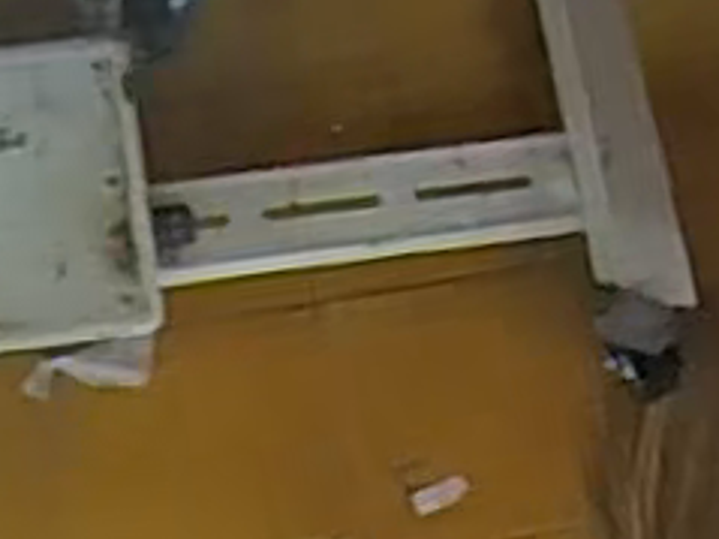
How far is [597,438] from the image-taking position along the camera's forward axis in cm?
124.1

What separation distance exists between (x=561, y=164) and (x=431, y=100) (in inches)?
4.53

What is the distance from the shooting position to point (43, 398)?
122.8 cm

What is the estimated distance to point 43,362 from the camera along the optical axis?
1.228 meters

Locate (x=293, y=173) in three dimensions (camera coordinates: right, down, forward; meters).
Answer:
(-0.048, -0.070, 1.242)

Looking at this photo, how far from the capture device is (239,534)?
4.070ft

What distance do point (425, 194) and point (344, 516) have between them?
240 millimetres

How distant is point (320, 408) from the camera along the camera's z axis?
1.247m

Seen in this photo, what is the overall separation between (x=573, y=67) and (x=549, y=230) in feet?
0.383

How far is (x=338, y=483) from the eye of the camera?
4.093ft

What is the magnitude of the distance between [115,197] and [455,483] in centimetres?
31.8

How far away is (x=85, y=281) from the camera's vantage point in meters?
1.148

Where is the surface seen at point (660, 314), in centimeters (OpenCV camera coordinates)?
(20.4, 3.0, 119.9)

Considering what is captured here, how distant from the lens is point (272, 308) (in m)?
1.244

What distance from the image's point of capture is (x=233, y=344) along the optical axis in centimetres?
124.4

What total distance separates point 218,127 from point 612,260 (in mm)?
306

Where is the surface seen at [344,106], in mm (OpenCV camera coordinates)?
(-11, -123, 1298)

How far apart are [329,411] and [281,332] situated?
66 millimetres
